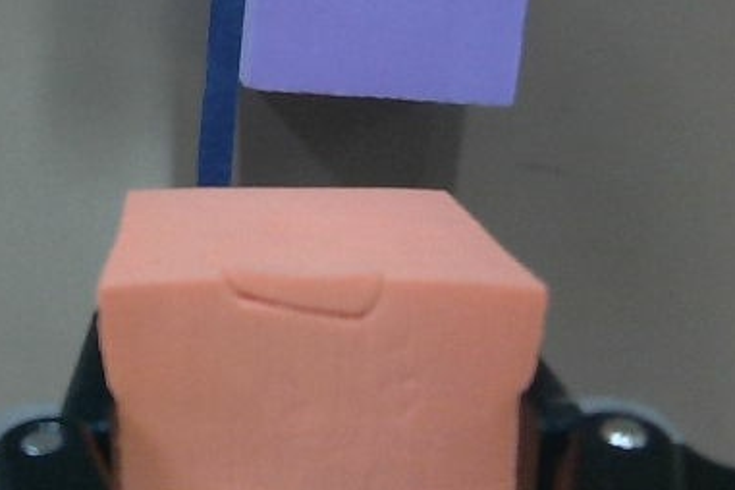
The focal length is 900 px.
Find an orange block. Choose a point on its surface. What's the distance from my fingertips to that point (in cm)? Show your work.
Where the fingertips would meet: at (302, 351), depth ≈ 15.9 cm
Orange block: at (319, 352), depth ≈ 12.2 cm
Ahead = object depth - fingertip depth = 12.2 - 15.9 = -3.7 cm
Right of the fingertips ≈ 0.0 cm
Down from the fingertips ≈ -0.9 cm
Distance = sqrt(ahead^2 + right^2 + down^2) = sqrt((-3.7)^2 + 0.0^2 + (-0.9)^2) = 3.8 cm
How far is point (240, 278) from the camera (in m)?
0.121
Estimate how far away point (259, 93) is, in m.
0.256
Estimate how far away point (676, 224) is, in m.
0.265
